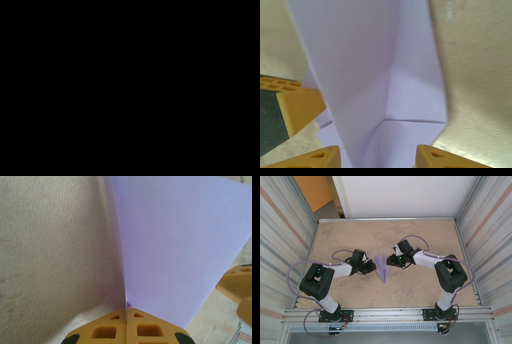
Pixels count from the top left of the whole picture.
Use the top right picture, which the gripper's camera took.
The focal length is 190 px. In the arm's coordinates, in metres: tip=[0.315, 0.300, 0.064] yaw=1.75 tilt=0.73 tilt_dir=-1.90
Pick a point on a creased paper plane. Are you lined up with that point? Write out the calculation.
Creased paper plane: pixel (369, 65)
Where the gripper would land if lowered vertically: (426, 124)
Gap right in the image: about -0.032 m
Gap up in the image: about 0.040 m
Image right, in the arm's axes = (cos(yaw), sin(yaw)) = (cos(1.75), sin(1.75)) = (-0.178, 0.984)
Image up, in the arm's axes = (-sin(yaw), cos(yaw)) = (-0.984, -0.178)
Move = gap right * image right + gap up * image up = -0.032 * (-0.178, 0.984) + 0.040 * (-0.984, -0.178) = (-0.034, -0.039) m
Target = tip + move = (0.315, 0.300) + (-0.034, -0.039) = (0.281, 0.261) m
Distance to move = sqrt((-0.034)^2 + (-0.039)^2) = 0.052 m
Lined up (within 0.02 m)? 0.052 >= 0.02, so no
